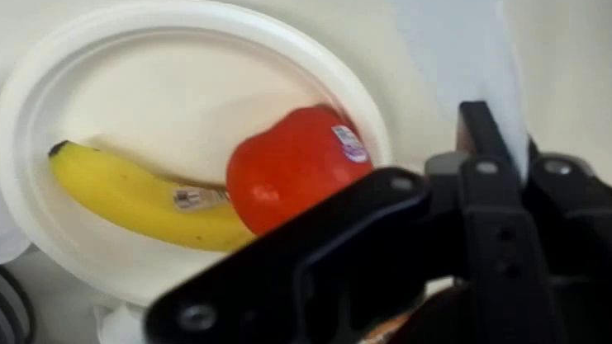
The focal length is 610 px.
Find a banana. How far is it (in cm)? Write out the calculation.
Location: (132, 196)
Edges: (139, 233), (159, 172)
Size in the image = √((159 - 139)² + (233 - 172)²) = 64 px
Real size ≈ 3.6 cm
Depth = focal length · real size / size in the image = 610 · 3.6 / 64 = 34.3 cm
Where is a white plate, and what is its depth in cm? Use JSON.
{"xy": [189, 18], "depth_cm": 31.0}
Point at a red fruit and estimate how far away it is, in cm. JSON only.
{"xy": [296, 162], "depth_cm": 30.7}
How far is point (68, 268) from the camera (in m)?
0.38
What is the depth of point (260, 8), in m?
0.33
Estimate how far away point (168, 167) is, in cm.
37.1
